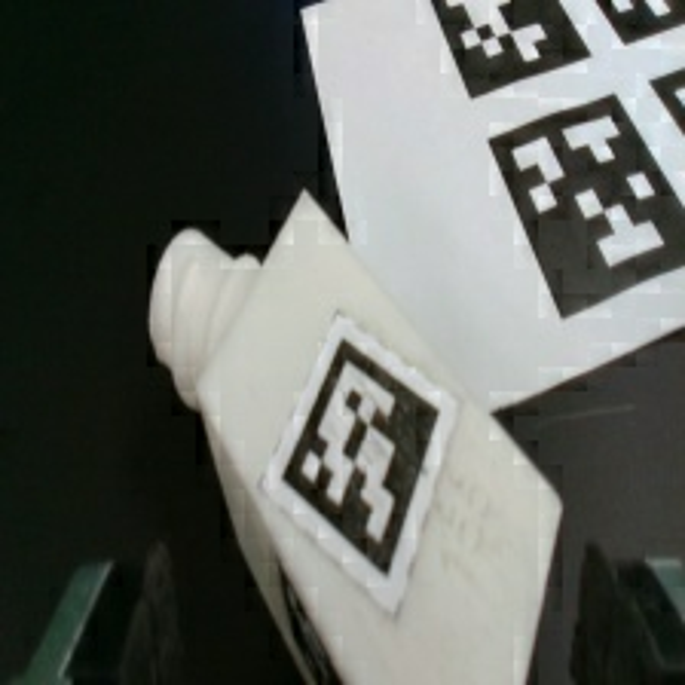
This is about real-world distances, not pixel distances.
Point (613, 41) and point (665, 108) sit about 2.6cm from each other.
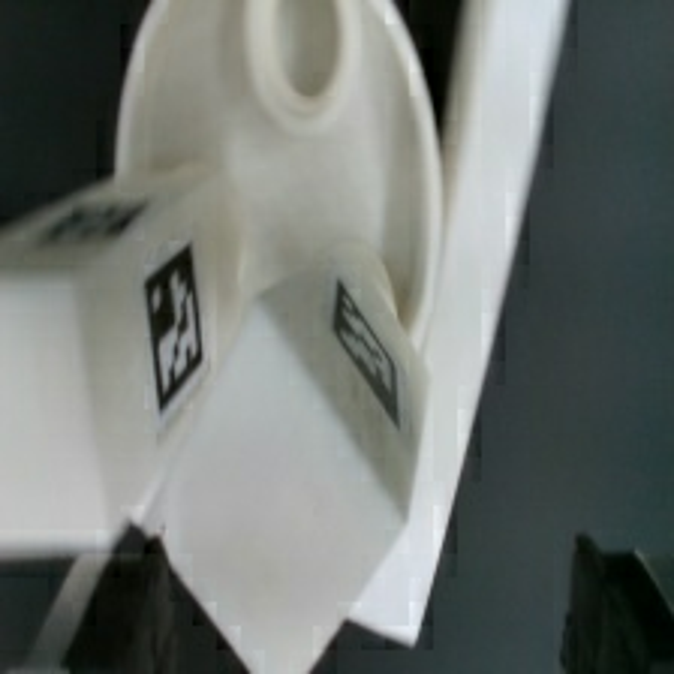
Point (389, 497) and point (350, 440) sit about 1.0cm from each other.
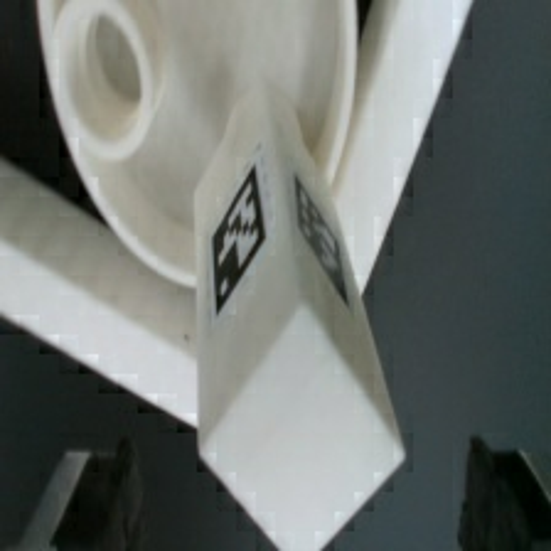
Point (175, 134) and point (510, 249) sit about 15.0cm from each other.
